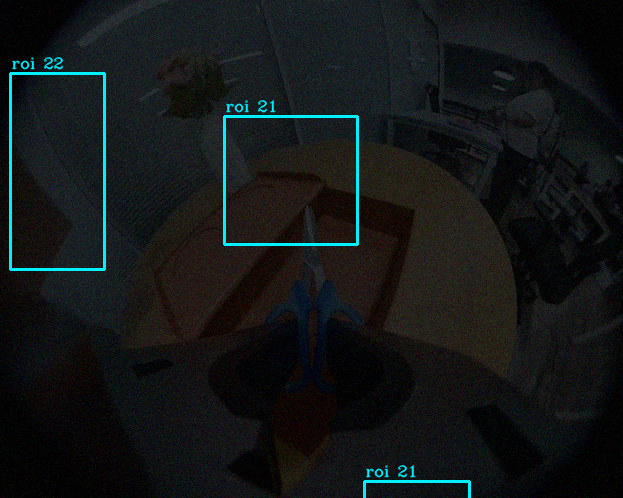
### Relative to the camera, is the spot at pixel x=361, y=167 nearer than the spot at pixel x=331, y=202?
No.

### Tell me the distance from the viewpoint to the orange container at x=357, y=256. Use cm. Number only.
19.2

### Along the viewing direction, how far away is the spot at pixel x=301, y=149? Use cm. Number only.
54.7

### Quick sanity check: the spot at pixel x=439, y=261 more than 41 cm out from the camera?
No.

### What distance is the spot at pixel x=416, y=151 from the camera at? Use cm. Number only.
179.9

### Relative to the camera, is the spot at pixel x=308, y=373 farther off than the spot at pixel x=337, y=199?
No.

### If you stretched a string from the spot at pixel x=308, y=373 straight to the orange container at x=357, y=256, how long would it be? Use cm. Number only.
14.7

